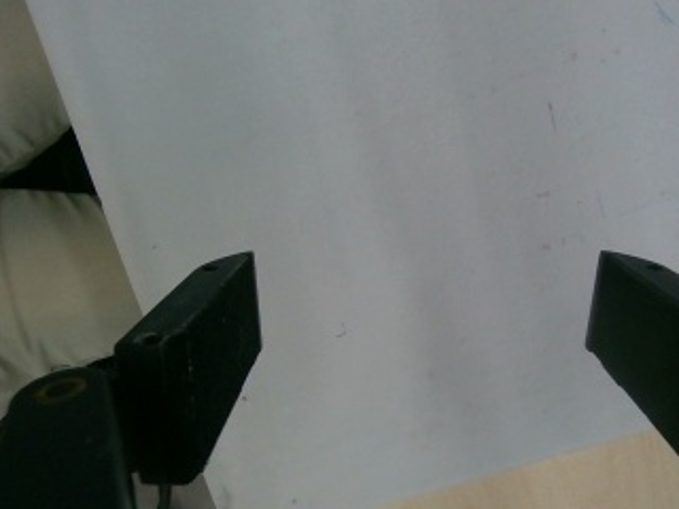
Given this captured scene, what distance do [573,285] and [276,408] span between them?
0.171m

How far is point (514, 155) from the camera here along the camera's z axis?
0.224m

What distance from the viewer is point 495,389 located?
24.0 cm

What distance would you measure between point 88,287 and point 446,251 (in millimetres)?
305

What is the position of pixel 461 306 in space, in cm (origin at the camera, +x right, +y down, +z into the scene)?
(6.4, 2.7, 23.6)

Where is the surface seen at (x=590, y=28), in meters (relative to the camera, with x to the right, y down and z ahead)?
(0.123, -0.110, 0.213)

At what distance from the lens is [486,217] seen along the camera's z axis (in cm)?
22.9

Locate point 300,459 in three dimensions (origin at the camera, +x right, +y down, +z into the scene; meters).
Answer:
(-0.021, 0.112, 0.256)

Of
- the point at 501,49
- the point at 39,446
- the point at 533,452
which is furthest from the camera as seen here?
the point at 533,452

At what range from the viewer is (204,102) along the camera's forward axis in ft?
0.777

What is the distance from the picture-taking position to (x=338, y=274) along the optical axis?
24.1 cm

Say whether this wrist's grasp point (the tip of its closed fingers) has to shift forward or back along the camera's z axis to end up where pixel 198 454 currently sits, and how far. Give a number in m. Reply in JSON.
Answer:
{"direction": "back", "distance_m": 0.036}

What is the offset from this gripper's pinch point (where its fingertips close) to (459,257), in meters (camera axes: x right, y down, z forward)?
(0.043, -0.005, 0.122)

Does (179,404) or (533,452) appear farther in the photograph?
(533,452)

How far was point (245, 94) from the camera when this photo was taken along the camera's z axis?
0.234 metres

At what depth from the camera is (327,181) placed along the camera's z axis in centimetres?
23.5

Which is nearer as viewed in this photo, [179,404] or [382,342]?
[179,404]

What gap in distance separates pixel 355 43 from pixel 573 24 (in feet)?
0.351

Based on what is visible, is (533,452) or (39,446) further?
(533,452)

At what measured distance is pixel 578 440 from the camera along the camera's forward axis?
23.9 cm

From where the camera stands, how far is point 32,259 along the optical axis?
395 millimetres

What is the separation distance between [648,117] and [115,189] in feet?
0.891

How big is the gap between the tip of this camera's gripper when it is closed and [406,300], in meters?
0.130

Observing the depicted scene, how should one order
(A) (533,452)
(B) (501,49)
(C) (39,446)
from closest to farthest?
(C) (39,446) → (B) (501,49) → (A) (533,452)

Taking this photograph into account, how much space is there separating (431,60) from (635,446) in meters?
0.240

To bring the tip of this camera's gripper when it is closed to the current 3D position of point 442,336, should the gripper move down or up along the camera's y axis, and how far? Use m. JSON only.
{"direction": "down", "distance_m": 0.037}

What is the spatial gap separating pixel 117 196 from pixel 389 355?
0.163 m
